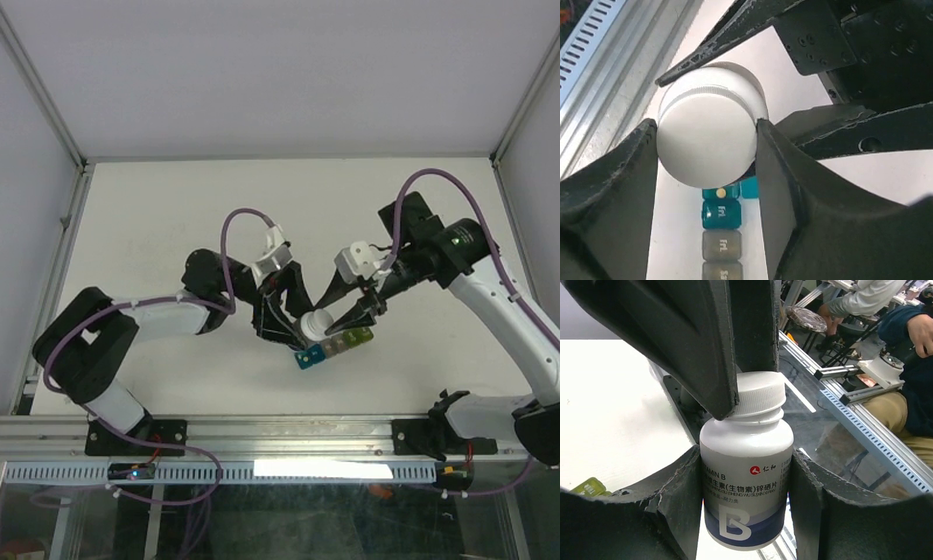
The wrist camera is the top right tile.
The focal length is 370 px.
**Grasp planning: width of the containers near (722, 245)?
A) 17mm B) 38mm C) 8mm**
B

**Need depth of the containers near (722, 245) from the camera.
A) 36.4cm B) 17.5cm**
A

